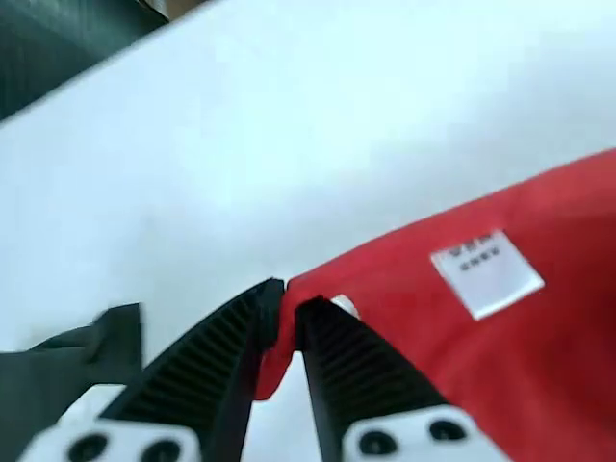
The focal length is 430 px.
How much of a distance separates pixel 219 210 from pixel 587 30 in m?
0.254

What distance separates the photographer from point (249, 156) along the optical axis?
12.32 inches

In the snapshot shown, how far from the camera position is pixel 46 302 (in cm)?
35.6

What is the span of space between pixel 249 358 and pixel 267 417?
7.17 inches

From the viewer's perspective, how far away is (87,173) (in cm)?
36.8

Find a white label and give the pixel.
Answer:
[486,272]

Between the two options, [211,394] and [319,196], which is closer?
[211,394]

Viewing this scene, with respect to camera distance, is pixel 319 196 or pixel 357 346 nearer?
pixel 357 346

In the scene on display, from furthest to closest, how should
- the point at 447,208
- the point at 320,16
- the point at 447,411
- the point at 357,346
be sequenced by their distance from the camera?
the point at 320,16 → the point at 447,208 → the point at 357,346 → the point at 447,411

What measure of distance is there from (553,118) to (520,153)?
2.6cm

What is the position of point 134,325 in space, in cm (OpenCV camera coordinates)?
(-12.3, 6.8, 30.9)

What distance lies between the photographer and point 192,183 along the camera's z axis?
12.83 inches

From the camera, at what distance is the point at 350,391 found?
8.9 centimetres

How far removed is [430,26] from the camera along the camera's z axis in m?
0.284

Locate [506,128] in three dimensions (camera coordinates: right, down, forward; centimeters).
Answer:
(11.6, -5.9, 25.4)

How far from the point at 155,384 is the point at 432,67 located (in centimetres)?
25.8

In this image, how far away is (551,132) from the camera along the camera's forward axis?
245 millimetres

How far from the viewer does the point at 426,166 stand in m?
0.265
